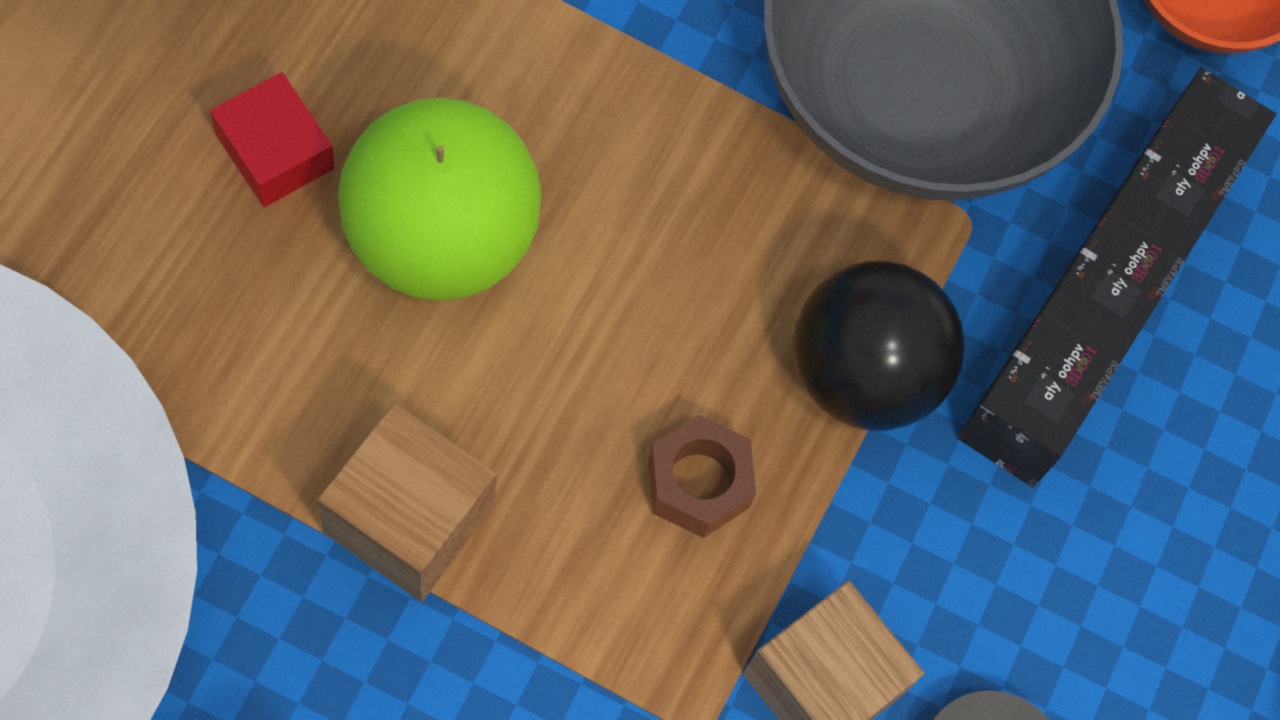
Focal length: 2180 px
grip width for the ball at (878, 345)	0.065 m
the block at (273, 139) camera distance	0.874 m
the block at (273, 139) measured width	0.036 m
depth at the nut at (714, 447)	0.856 m
